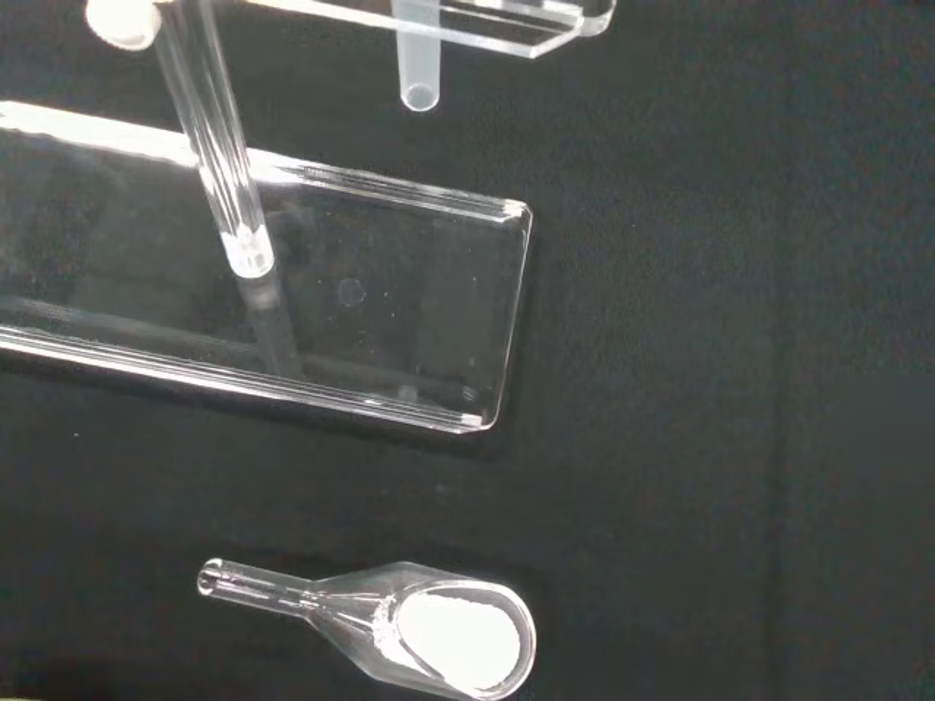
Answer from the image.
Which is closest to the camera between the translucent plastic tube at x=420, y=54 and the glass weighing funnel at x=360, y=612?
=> The translucent plastic tube is closer to the camera.
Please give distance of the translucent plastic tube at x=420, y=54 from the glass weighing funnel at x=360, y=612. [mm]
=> roughly 162 millimeters
